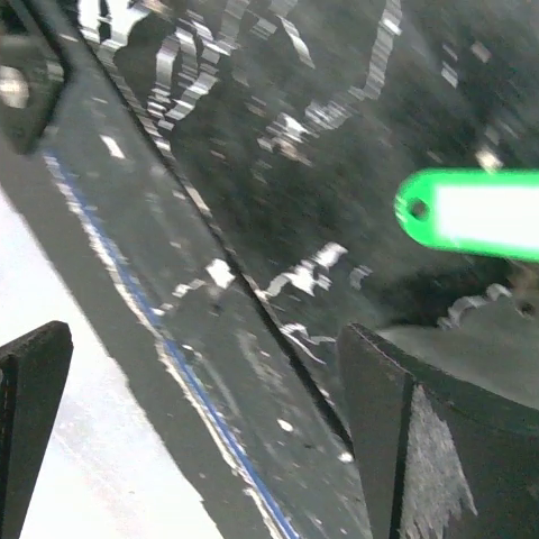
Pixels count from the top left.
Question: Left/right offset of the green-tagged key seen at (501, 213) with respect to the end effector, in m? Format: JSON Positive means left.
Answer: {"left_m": -0.081}

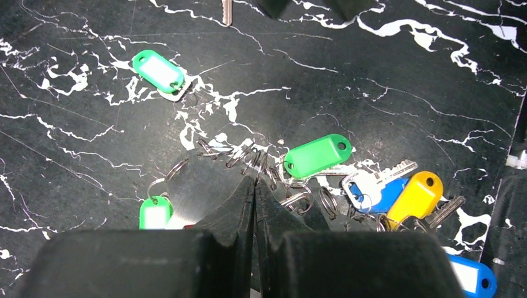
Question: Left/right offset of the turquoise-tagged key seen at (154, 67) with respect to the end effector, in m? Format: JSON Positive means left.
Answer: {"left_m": 0.080}

